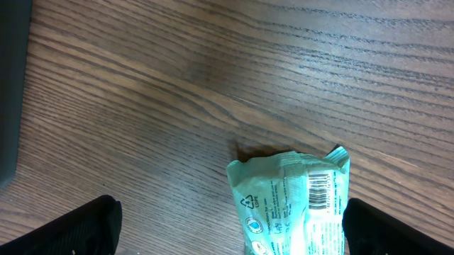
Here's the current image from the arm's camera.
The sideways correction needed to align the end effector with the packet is 4.1 centimeters to the right.
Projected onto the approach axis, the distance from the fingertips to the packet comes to 5.0 centimeters.
